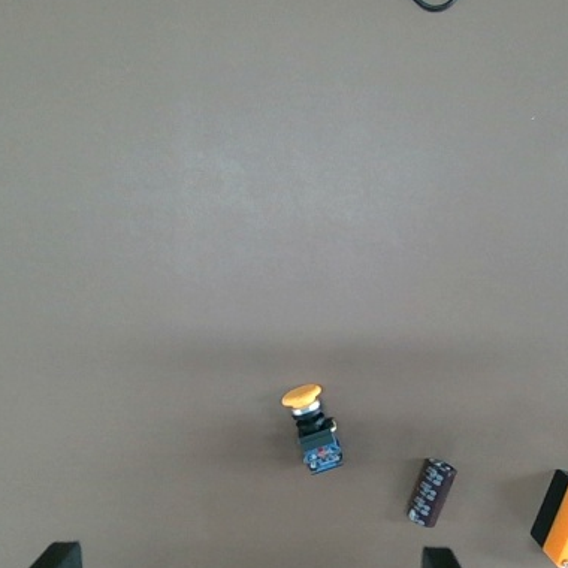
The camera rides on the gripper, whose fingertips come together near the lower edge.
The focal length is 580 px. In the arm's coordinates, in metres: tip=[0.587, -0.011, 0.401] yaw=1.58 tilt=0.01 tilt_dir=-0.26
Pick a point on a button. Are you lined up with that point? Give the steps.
Button: at (314, 431)
Going straight down, the gripper lands at: (281, 359)
Gap right in the image ≈ 0.031 m
Gap up in the image ≈ -0.064 m
Image right, in the arm's axes = (cos(yaw), sin(yaw)) = (cos(1.58), sin(1.58)) = (-0.009, 1.000)
Image up, in the arm's axes = (-sin(yaw), cos(yaw)) = (-1.000, -0.009)
Move = gap right * image right + gap up * image up = 0.031 * (-0.009, 1.000) + (-0.064) * (-1.000, -0.009) = (0.064, 0.032) m
New position = tip + move = (0.587, -0.011) + (0.064, 0.032) = (0.651, 0.021) m
Length of the move = sqrt(0.064^2 + 0.032^2) = 0.072 m
Lined up (within 0.02 m)? 0.072 >= 0.02, so no
